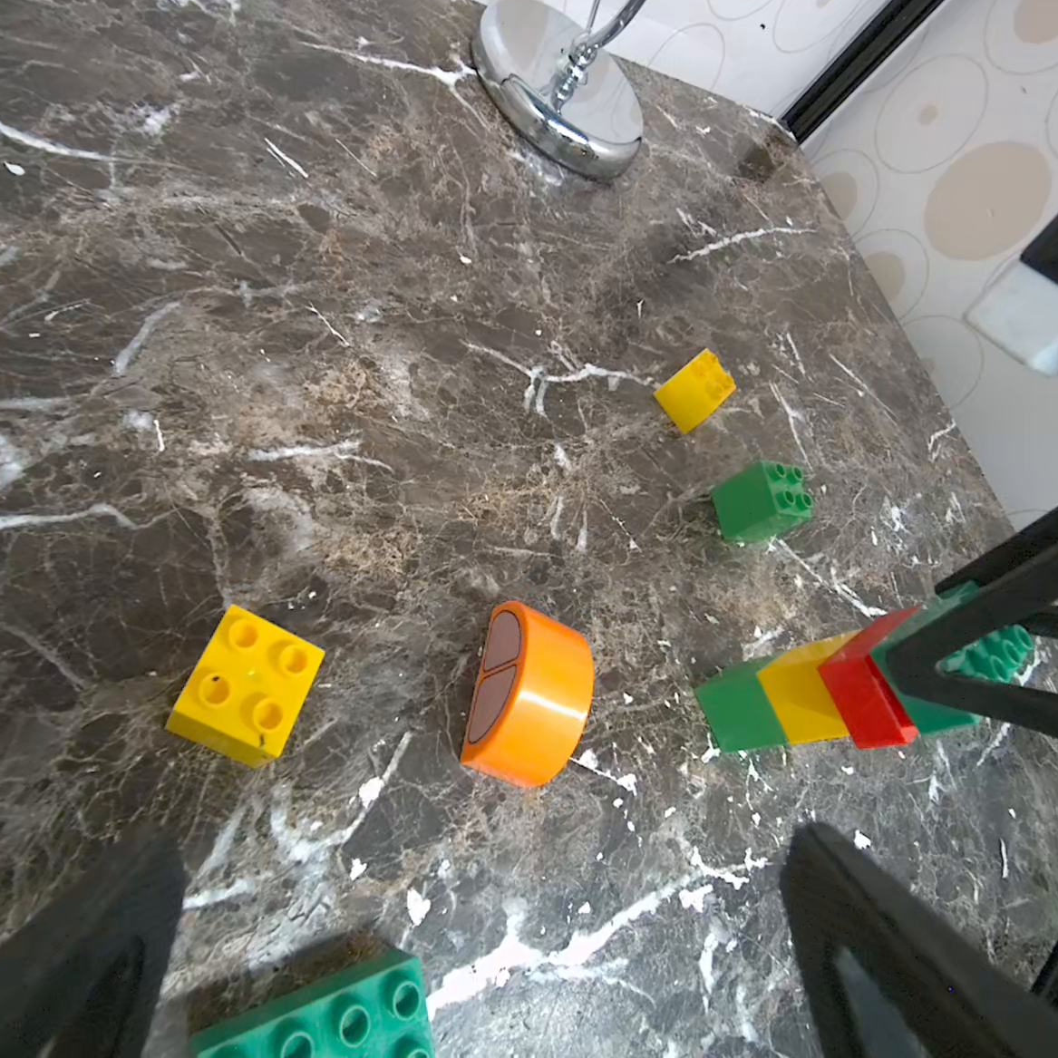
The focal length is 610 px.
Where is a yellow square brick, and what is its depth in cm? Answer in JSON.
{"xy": [244, 683], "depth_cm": 17.3}
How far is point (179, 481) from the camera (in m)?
0.225
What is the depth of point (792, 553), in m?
0.394
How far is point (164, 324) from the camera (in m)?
0.245
